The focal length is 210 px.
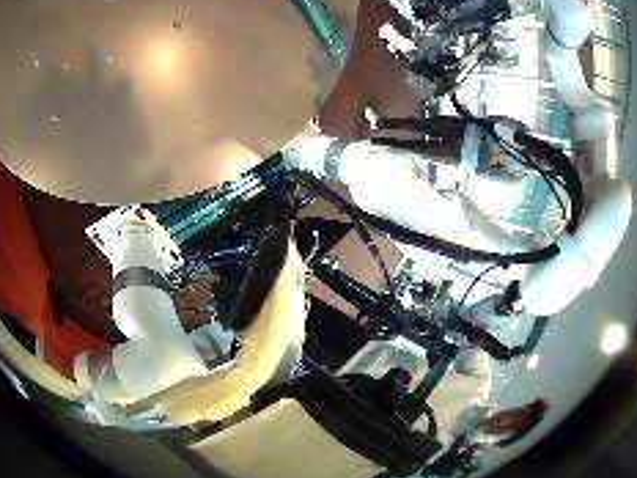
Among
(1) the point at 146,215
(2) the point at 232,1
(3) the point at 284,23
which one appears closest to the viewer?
(2) the point at 232,1

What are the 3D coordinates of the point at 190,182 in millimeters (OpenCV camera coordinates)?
(-207, -75, 298)

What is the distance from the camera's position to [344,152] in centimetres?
38.0

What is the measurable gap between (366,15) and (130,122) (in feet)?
6.849

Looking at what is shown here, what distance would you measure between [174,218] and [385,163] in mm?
420

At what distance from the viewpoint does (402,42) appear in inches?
7.26

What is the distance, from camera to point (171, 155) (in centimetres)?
25.2

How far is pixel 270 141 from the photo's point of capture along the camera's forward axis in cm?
35.5

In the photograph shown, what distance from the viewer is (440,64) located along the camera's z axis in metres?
0.191

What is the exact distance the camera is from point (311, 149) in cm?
43.2

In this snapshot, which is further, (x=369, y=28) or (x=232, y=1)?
(x=369, y=28)

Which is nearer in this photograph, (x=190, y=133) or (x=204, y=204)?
(x=190, y=133)

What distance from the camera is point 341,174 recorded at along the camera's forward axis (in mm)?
395

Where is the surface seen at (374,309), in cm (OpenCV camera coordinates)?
(19.3, 25.7, 76.5)

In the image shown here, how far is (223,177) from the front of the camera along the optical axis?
33.2cm

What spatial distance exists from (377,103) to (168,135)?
6.745 ft

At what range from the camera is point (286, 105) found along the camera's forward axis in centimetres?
33.4

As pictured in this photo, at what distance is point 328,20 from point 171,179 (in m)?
0.420

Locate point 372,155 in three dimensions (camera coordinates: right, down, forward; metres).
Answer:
(0.098, -0.142, 0.345)

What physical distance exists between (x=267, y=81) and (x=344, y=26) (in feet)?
0.853

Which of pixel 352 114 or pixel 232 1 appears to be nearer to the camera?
pixel 232 1

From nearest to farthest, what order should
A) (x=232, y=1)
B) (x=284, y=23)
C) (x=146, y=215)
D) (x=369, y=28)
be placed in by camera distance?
1. (x=232, y=1)
2. (x=284, y=23)
3. (x=146, y=215)
4. (x=369, y=28)

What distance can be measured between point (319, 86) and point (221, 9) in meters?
0.258
